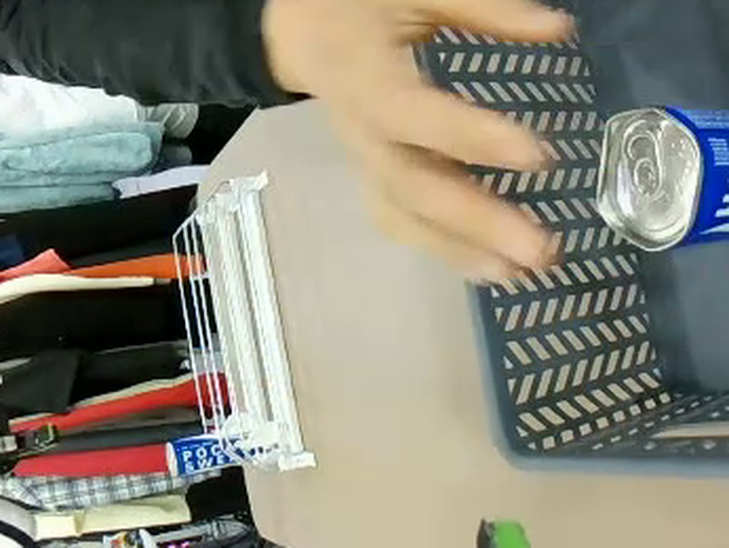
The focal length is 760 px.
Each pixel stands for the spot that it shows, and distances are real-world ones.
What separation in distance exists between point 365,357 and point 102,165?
1.04m

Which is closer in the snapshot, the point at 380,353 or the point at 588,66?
the point at 588,66

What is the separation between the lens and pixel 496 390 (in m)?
0.37

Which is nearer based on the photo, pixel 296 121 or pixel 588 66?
pixel 588 66

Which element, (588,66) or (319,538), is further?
(319,538)

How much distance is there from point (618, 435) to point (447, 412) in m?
0.34

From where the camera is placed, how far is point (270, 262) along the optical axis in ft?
3.64

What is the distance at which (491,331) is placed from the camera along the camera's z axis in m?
0.38

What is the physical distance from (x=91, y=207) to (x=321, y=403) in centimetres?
87.7

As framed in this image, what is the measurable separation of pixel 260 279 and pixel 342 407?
0.859 feet

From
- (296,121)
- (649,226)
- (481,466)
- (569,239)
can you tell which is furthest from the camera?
(296,121)

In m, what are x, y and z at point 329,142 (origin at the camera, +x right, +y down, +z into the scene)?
(-0.039, -0.153, 0.877)

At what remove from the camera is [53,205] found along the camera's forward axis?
165.5cm

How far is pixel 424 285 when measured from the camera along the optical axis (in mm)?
717

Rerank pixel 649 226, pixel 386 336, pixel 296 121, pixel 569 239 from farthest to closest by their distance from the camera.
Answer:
pixel 296 121 > pixel 386 336 > pixel 569 239 > pixel 649 226

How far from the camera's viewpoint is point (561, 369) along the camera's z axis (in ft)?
1.30

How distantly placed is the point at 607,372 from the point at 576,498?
16.6cm

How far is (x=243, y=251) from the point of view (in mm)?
1145

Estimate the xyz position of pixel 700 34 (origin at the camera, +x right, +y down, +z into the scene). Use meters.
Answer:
(0.188, -0.132, 0.382)

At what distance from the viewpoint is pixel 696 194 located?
0.835 feet

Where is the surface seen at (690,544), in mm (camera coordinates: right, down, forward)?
(208, 167, 431)

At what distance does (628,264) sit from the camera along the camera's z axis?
1.438ft

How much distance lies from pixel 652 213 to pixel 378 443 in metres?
0.62
